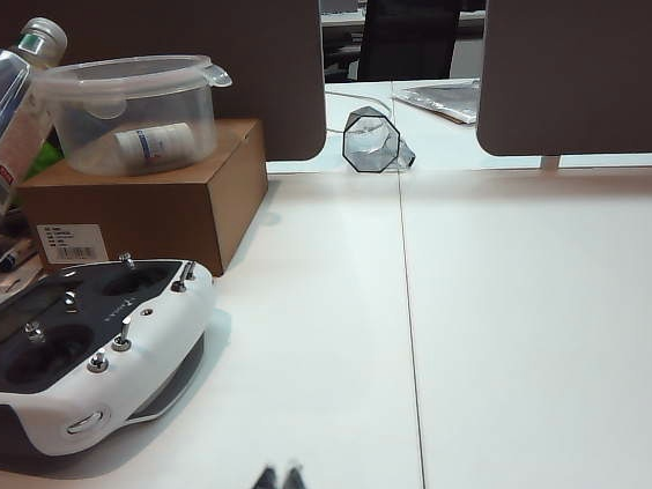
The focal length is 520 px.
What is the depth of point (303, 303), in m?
0.45
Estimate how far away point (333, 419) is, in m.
0.33
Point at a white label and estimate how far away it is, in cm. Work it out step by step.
Pixel: (73, 242)
Edges: (43, 244), (104, 244)
Size in pixels = 104 - 43 = 61 px
Real size: about 5.9 cm
Depth = focal length * real size / size in pixels = 520 * 5.9 / 61 = 50.3 cm
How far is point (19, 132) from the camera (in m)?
0.49
